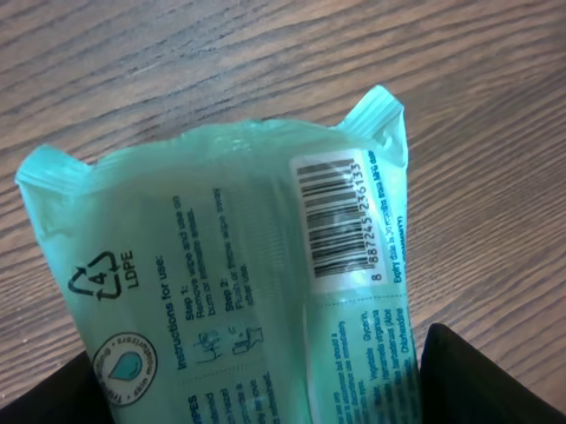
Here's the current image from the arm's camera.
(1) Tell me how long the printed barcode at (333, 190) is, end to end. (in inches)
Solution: roughly 0.9 inches
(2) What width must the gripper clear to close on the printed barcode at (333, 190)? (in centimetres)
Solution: roughly 1.2 centimetres
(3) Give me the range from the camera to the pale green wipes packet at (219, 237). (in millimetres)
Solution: roughly 72 millimetres
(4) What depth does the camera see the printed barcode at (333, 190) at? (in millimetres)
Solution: roughly 77 millimetres
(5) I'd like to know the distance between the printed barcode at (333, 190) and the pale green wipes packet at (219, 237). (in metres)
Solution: roughly 0.024 metres
